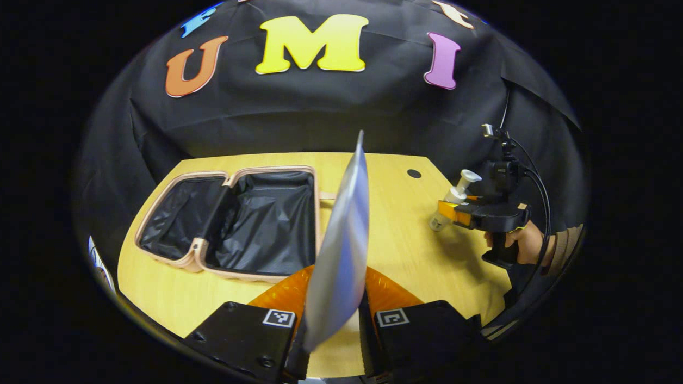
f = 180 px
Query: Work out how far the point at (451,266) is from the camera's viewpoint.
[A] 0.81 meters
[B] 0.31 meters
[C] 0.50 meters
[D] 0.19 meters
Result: [B] 0.31 meters
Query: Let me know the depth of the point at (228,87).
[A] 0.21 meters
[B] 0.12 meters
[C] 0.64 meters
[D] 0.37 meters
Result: [D] 0.37 meters
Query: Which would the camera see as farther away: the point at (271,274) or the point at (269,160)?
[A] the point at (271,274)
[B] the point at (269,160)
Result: [B] the point at (269,160)
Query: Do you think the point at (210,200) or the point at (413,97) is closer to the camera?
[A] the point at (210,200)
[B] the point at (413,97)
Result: [A] the point at (210,200)
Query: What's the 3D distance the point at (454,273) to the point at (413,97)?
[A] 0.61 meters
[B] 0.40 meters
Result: [A] 0.61 meters
